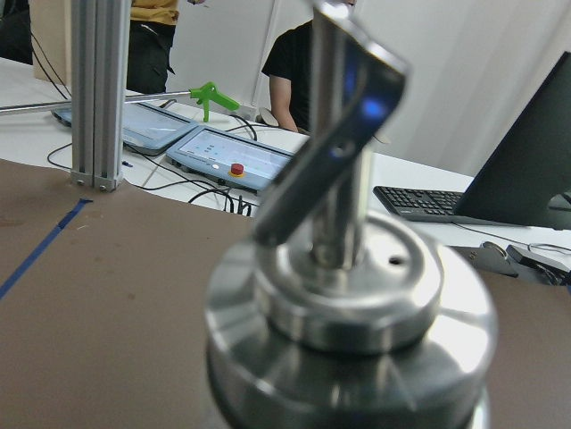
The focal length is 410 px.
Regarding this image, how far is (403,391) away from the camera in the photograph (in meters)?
0.112

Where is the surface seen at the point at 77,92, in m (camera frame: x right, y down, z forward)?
(-0.277, -0.159, 0.544)

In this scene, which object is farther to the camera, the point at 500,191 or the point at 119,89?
the point at 500,191

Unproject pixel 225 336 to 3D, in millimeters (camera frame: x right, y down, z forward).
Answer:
(-19, 38, 128)

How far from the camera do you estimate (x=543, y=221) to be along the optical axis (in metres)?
0.818

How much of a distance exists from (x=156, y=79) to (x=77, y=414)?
1.238 metres

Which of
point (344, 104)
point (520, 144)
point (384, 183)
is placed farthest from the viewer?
point (384, 183)

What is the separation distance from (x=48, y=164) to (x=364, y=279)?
2.827 feet

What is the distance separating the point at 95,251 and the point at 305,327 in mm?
469

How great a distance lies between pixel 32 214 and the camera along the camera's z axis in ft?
1.798

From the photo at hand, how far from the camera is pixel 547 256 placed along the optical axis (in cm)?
101.0

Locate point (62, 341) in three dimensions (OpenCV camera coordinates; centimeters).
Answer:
(-22.1, 12.7, 40.6)

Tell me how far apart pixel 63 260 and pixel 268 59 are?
4.870ft

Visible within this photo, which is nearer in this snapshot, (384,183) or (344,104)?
(344,104)

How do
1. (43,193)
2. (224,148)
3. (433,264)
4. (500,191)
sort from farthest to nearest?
(224,148)
(500,191)
(43,193)
(433,264)

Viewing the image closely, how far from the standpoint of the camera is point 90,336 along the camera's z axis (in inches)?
16.46

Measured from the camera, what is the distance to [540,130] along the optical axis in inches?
26.94

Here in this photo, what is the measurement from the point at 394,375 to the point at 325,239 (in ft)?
0.143

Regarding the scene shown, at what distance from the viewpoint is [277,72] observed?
1762 millimetres

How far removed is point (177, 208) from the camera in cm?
63.6

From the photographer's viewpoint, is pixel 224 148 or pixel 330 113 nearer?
pixel 330 113

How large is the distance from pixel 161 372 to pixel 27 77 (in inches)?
43.69

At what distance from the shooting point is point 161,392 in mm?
387
